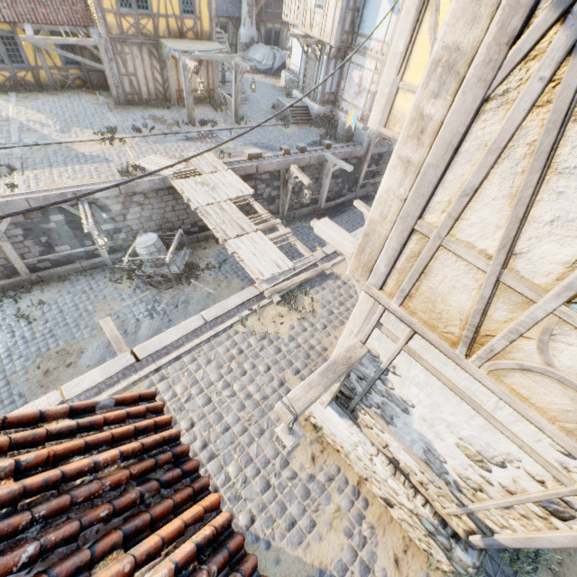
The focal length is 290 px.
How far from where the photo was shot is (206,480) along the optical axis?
2766 mm

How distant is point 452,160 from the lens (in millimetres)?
2143

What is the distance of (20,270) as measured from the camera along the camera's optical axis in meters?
11.0

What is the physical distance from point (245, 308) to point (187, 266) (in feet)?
20.0

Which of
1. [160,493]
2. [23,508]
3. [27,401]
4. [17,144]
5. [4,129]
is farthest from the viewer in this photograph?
[4,129]

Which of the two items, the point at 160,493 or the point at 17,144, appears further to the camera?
the point at 17,144

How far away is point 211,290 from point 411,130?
1113 centimetres

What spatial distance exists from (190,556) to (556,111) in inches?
150

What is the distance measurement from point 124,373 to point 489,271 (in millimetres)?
6851

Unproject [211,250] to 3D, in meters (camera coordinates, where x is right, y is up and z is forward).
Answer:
(-3.79, 1.89, 14.20)

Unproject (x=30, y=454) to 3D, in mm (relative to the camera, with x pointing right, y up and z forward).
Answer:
(-1831, -1179, 2045)

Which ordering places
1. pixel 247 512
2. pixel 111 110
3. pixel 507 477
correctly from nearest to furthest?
pixel 507 477 → pixel 247 512 → pixel 111 110

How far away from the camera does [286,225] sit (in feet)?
53.6

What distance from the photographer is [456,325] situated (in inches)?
107

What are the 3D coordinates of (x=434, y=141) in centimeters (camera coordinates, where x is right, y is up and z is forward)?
(111, 112, 219)

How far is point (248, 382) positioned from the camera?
6582 mm

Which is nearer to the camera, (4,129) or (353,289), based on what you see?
(353,289)

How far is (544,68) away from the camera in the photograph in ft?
5.23

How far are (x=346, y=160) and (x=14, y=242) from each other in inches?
626

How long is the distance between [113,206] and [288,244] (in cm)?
803

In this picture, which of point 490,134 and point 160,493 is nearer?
point 490,134

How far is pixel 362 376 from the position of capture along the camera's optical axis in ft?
14.9

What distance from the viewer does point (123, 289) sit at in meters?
11.9
